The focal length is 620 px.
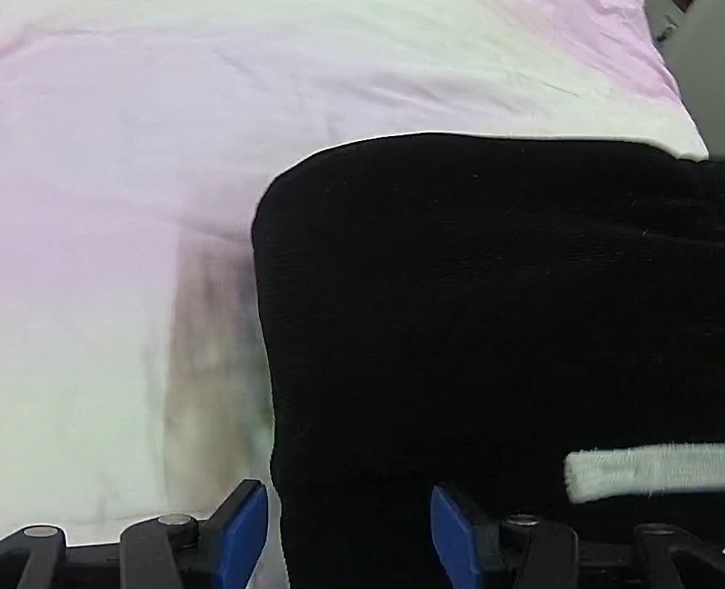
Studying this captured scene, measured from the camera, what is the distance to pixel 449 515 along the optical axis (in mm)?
116

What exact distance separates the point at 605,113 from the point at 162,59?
1.663 feet

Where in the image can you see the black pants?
(514, 325)

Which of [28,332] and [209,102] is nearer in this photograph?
[28,332]

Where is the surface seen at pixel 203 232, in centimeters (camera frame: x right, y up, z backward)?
(-8.7, 3.5, -32.8)

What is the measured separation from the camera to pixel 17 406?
0.770ft

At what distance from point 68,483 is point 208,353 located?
0.094 meters

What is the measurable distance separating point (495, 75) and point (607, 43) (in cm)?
38.2

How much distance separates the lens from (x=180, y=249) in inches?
12.47

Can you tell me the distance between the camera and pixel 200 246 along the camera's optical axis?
323 millimetres

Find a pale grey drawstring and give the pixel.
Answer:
(712, 469)

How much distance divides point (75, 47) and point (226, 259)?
0.209 metres

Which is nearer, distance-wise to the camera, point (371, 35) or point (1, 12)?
point (1, 12)

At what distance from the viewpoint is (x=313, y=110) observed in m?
0.424

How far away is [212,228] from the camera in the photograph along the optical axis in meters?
0.333

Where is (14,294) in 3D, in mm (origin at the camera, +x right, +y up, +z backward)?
(-167, 3, -262)

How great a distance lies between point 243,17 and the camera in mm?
456

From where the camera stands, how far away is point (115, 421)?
9.89 inches

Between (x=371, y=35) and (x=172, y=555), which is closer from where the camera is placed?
(x=172, y=555)

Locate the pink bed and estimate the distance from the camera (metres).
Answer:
(19, 127), 0.319 metres
